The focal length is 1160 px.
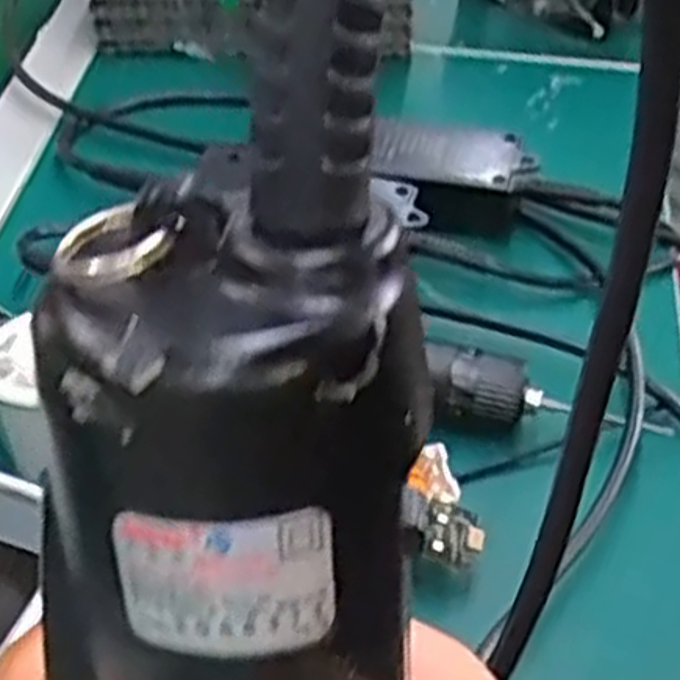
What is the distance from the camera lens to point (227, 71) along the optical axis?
0.747m

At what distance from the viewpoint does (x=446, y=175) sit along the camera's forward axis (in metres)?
0.595

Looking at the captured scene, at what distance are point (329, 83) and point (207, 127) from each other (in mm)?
104

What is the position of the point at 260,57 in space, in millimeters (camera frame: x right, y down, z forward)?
(-50, -178, 740)

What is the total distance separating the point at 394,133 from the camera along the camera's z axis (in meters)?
0.627

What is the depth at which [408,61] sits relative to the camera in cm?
76.0

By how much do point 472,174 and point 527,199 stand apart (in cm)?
3.7

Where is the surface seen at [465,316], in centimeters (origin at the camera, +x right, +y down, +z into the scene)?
(6.0, -1.1, 55.5)

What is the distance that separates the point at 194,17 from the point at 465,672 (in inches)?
24.06

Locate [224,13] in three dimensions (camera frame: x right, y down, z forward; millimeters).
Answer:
(-71, -201, 724)

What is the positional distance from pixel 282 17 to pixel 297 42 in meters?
0.018

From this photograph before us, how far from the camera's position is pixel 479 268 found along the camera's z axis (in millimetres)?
578

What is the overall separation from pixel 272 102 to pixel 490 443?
0.346 meters

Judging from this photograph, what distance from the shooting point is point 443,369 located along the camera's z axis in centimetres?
49.9

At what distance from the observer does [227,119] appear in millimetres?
691

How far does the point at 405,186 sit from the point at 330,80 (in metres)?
0.187

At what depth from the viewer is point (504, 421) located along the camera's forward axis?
49.6 centimetres

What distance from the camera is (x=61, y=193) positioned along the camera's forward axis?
0.643m
